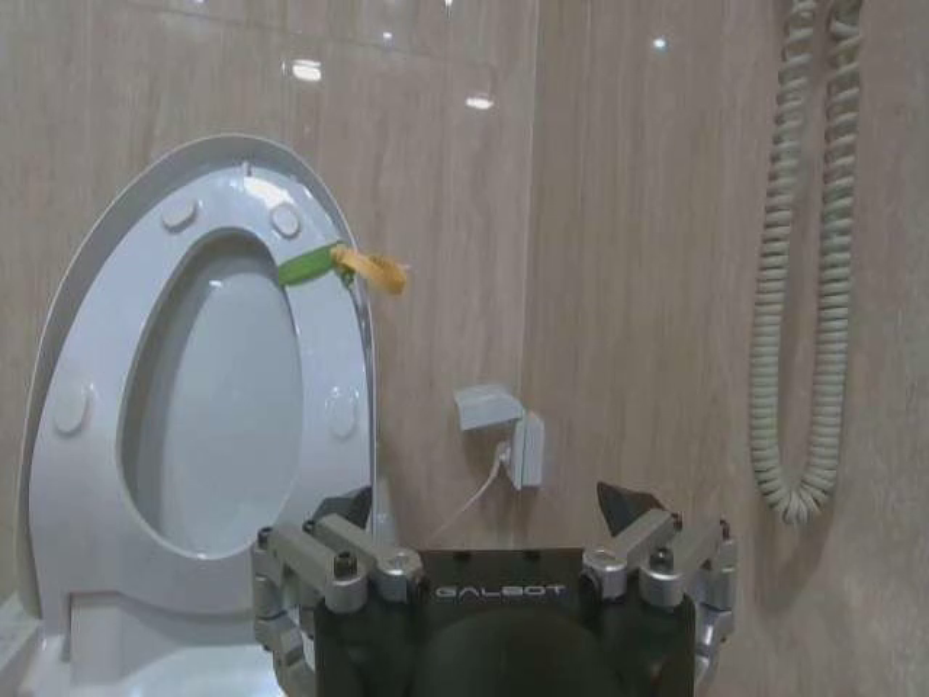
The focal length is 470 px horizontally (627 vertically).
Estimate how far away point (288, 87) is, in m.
0.87
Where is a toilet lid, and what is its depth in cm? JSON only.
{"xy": [201, 407], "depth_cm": 61.0}
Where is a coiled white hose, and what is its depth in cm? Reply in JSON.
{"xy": [799, 501], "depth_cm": 31.3}
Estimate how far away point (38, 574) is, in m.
0.52
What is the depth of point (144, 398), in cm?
56.6
